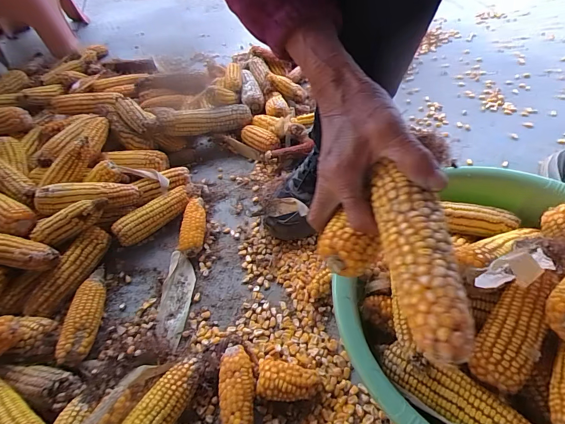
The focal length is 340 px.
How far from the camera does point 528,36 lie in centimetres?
90.6

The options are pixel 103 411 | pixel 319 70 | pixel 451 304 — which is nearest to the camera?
pixel 451 304

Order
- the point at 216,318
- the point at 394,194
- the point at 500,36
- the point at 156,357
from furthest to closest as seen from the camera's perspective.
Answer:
the point at 500,36 → the point at 216,318 → the point at 156,357 → the point at 394,194

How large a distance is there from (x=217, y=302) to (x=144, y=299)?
11.0 cm

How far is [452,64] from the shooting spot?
850mm

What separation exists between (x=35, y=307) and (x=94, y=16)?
118.4 centimetres

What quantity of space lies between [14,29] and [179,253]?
1.218 m

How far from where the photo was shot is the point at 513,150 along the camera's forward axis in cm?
66.1

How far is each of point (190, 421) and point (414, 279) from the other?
1.099 ft

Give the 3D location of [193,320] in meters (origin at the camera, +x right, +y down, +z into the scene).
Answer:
(-0.123, 0.150, 0.478)

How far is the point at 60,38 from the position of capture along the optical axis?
103.4cm

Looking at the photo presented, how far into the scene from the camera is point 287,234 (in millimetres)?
531

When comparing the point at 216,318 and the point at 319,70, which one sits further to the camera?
the point at 216,318

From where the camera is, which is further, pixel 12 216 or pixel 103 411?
pixel 12 216

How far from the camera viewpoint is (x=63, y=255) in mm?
502

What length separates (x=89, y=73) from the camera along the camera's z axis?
87.2 centimetres

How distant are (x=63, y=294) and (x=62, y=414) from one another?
0.550 feet

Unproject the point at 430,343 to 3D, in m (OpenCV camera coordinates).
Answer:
(0.081, 0.072, 0.190)

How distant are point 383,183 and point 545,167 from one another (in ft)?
1.637

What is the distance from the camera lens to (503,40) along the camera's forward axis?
2.996ft

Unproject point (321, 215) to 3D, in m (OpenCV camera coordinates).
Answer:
(0.035, 0.003, 0.309)

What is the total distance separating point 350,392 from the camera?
40.8 cm

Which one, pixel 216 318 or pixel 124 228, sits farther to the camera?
pixel 124 228
